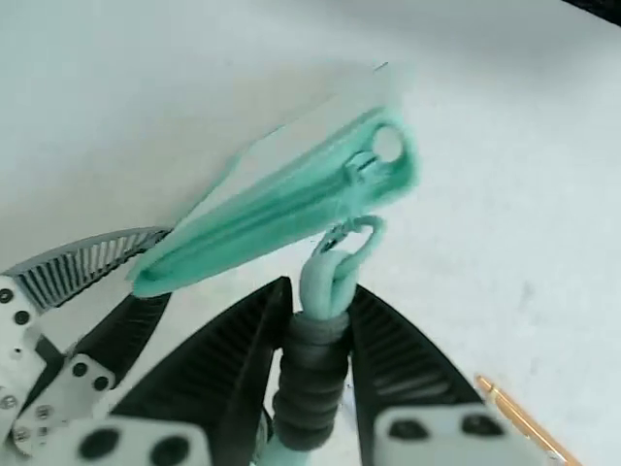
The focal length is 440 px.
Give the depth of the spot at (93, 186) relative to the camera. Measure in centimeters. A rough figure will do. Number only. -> 35
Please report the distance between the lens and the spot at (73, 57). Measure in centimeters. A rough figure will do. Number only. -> 37
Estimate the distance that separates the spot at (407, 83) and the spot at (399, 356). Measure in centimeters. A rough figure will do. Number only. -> 32
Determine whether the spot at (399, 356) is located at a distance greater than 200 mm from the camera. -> nope
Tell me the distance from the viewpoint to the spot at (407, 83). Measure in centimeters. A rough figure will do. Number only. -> 37
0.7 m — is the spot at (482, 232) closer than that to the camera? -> yep
